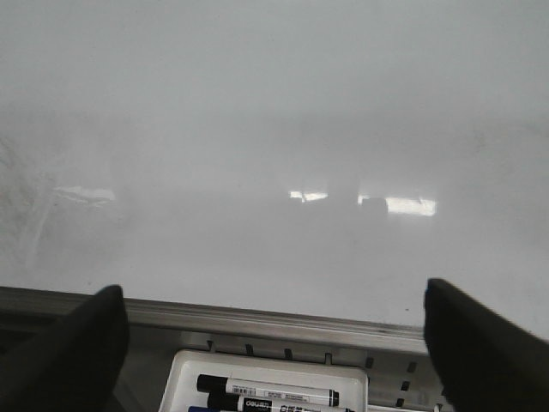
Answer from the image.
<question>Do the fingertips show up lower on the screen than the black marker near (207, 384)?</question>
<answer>no</answer>
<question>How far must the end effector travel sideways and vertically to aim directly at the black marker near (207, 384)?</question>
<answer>6.9 cm left / 26.0 cm down</answer>
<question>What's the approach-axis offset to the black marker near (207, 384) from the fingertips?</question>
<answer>24.0 cm</answer>
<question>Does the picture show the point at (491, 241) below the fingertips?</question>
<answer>no</answer>
